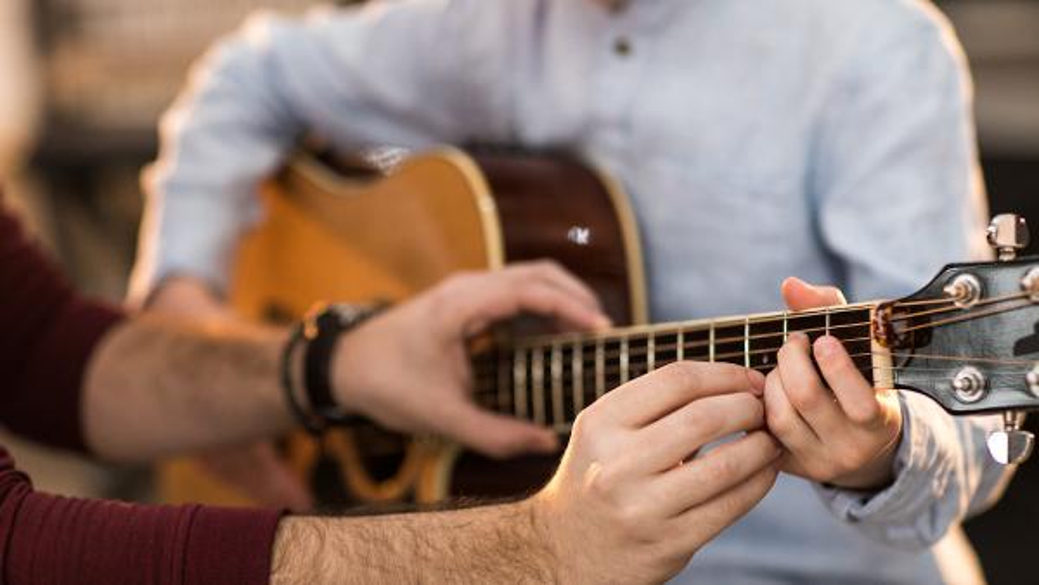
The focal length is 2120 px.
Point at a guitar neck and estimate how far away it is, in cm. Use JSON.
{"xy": [646, 348], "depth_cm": 112.5}
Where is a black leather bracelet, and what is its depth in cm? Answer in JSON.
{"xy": [321, 362], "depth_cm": 129.8}
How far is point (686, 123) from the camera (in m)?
1.274
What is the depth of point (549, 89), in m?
1.350
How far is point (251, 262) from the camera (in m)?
1.583
